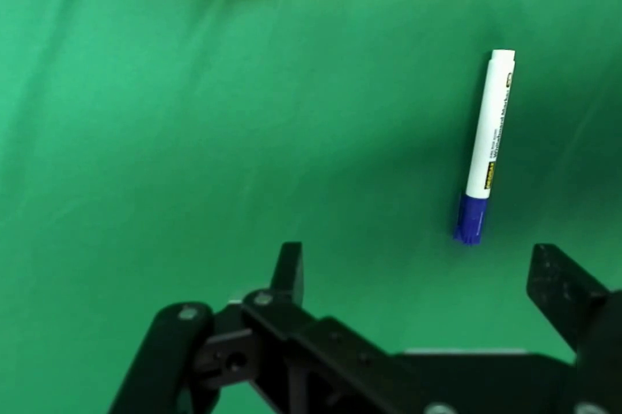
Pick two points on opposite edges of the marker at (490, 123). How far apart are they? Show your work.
Actual size ≈ 12.7 cm
Edges: (466, 244), (505, 50)
Size in the image = √((505 − 466)² + (244 − 50)²) = 198 px
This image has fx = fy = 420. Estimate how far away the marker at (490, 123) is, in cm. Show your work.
Distance = focal length × actual size ÷ size in the image = 420 × 12.7 ÷ 198 = 26.9 cm
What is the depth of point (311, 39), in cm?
25.6
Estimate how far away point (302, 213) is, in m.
0.298
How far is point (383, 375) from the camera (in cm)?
8.0
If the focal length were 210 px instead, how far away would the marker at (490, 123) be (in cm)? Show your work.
Distance = focal length × actual size ÷ size in the image = 210 × 12.7 ÷ 198 = 13.5 cm
